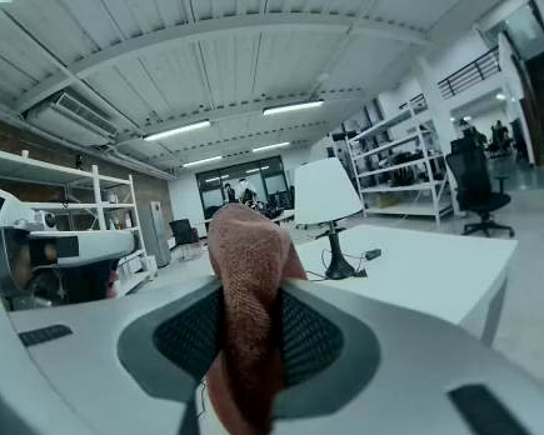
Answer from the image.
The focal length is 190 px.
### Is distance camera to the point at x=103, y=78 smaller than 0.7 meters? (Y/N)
N.

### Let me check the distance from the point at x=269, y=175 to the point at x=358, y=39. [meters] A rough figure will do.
3.9

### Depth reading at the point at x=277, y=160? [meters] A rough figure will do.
5.3

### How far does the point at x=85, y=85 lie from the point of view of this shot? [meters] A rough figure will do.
1.3

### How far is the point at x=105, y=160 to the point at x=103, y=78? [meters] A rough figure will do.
2.2

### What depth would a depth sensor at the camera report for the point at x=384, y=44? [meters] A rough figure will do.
2.0

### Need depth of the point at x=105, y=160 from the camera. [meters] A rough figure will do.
3.0

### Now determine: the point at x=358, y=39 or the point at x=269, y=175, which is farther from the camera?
point at x=269, y=175

